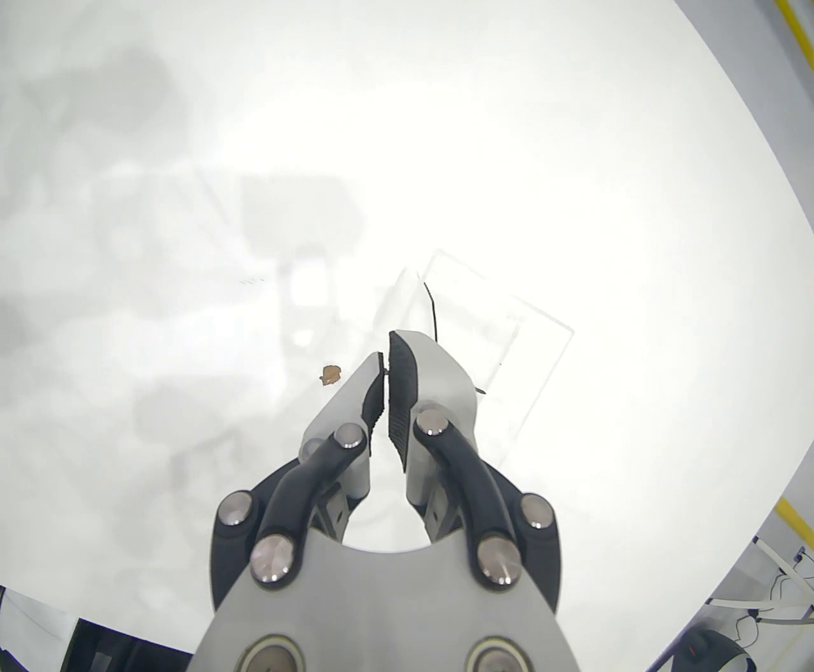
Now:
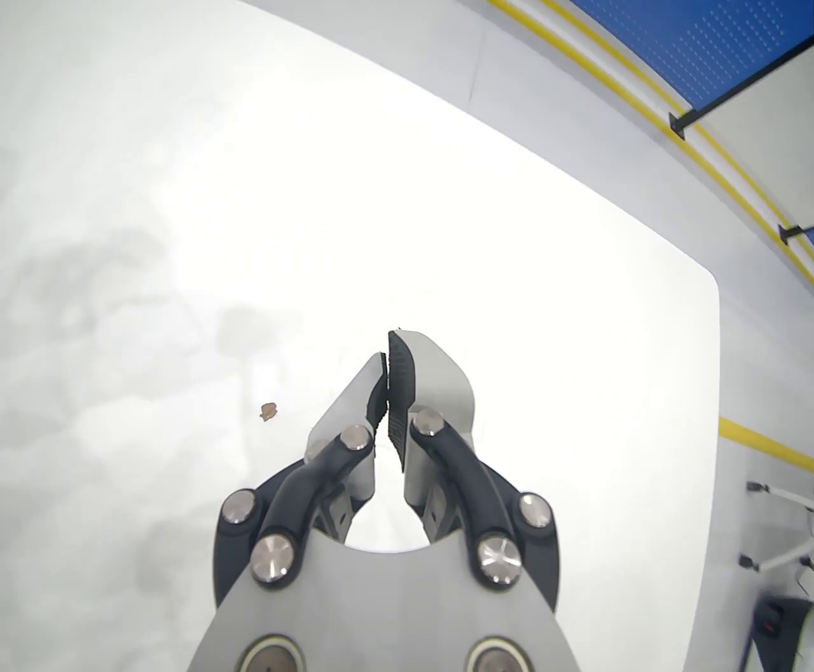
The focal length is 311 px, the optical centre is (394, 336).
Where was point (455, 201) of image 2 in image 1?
[630, 158]
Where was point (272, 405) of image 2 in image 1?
[336, 368]
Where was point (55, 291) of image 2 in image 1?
[93, 159]
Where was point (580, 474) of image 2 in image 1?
[628, 518]
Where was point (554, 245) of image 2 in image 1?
[722, 256]
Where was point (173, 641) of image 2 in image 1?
[187, 569]
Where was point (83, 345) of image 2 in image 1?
[124, 240]
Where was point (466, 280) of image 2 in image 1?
[603, 272]
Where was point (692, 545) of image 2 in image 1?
[692, 601]
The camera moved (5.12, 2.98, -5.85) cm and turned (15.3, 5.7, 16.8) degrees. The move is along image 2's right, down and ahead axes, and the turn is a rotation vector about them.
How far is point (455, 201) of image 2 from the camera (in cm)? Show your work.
In image 1: (630, 158)
Lens distortion: too large to triangulate
Estimated depth: about 31.8 cm
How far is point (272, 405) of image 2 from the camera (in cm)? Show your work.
In image 1: (336, 368)
Lens distortion: small
Corrected for the turn = (336, 368) rotated by (-15.3, -5.7, -16.8) degrees = (324, 480)
Disparity in y = 480 - 405 = 75 px
Pixels from centre = 480 - 336 = 144 px
Depth = (focal length * move down - pixels from centre * move ahead) / disparity = (311 * 2.98 - 144 * (-5.85)) / 75 = (926.78 - (-842.4)) / 75 = 1769.18 / 75 = 23.6 cm
